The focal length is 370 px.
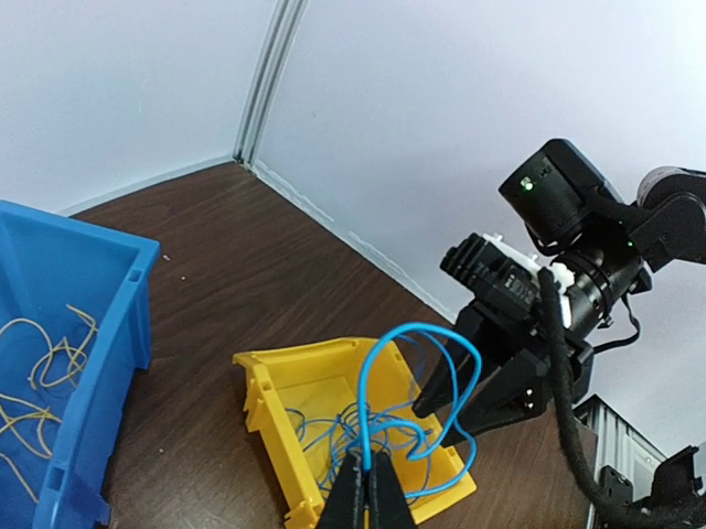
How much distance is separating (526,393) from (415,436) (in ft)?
0.374

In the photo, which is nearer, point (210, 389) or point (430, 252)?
point (210, 389)

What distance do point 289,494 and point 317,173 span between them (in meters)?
0.463

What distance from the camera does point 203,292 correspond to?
360 mm

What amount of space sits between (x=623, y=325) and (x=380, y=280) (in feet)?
1.126

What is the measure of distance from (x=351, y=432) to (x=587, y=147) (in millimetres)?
401

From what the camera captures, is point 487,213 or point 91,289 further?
point 487,213

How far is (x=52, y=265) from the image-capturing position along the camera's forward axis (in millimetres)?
225

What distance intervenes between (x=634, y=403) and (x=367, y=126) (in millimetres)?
585

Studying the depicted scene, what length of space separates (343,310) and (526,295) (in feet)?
0.900

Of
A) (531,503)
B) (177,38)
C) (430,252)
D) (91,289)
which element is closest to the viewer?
(91,289)

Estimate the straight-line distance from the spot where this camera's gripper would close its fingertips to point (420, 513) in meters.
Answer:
0.156

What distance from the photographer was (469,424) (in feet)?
0.661

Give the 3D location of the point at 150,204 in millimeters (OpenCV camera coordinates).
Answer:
(-271, -91, 418)

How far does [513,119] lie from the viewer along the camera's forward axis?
0.394 m

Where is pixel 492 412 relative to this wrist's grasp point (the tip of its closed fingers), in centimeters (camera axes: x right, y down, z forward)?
(7.7, 3.0, 11.2)

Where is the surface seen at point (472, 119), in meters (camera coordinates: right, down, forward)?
(0.136, -0.193, 0.419)

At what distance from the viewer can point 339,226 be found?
58.7 centimetres

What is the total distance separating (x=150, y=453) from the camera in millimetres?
230

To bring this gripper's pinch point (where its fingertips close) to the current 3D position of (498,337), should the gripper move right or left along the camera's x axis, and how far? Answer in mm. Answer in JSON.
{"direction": "right", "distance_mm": 88}

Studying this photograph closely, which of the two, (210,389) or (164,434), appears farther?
(210,389)

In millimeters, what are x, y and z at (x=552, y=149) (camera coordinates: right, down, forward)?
(135, -90, 231)

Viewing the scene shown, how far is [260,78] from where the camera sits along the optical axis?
51.7cm

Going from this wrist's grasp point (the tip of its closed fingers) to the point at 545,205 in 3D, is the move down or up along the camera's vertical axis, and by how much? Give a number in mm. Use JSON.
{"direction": "up", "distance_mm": 102}

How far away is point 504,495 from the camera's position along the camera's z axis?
1.039 ft

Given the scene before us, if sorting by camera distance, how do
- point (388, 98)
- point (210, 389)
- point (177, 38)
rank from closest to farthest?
point (210, 389), point (177, 38), point (388, 98)

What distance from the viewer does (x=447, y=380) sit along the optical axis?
0.774ft
